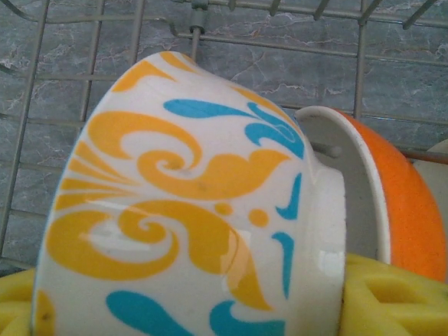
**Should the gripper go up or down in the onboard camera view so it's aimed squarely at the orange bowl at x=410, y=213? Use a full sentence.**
In the gripper's camera frame, the direction toward the orange bowl at x=410, y=213 is up.

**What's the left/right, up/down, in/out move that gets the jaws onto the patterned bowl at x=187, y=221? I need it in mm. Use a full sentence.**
The move that takes the tool tip to the patterned bowl at x=187, y=221, in its own frame, is 4 millimeters to the left, 33 millimeters up and 21 millimeters back.

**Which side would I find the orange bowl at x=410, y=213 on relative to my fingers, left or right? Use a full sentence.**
Relative to the end effector, the orange bowl at x=410, y=213 falls on the right.

